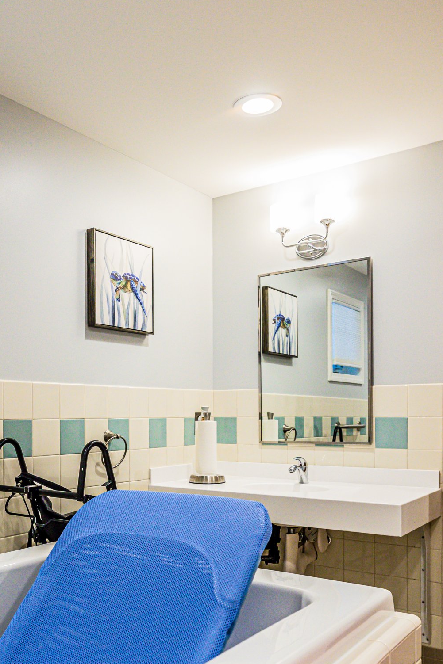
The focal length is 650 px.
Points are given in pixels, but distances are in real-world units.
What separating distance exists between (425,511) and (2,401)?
1719 millimetres

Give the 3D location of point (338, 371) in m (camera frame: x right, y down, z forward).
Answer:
(0.55, 0.20, 3.19)

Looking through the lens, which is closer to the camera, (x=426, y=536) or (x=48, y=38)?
(x=48, y=38)

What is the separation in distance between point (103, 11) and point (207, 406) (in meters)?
2.01

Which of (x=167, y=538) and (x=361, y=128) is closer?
(x=167, y=538)

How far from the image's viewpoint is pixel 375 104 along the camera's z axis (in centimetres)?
276

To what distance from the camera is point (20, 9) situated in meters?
2.04

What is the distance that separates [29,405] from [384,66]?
5.72 ft

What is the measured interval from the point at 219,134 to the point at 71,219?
734mm

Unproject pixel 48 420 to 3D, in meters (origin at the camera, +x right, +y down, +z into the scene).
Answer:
(-0.69, 0.35, 2.50)

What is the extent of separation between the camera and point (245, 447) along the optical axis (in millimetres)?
3433

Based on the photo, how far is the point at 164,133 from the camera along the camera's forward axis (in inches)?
114

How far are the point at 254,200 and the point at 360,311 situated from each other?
33.7 inches

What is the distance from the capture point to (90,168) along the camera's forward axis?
9.53 feet

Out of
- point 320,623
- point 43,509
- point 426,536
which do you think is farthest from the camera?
point 426,536

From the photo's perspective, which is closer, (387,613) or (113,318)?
(387,613)

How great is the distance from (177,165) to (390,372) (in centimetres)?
140

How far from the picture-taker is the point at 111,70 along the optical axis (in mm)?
2396

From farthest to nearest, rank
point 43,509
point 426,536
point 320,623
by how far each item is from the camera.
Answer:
1. point 426,536
2. point 43,509
3. point 320,623

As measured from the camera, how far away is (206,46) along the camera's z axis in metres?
2.30

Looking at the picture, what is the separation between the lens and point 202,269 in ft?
11.7

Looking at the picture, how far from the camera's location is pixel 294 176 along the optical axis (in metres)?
3.45

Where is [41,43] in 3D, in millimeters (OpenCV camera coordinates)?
(-590, -921, 2209)
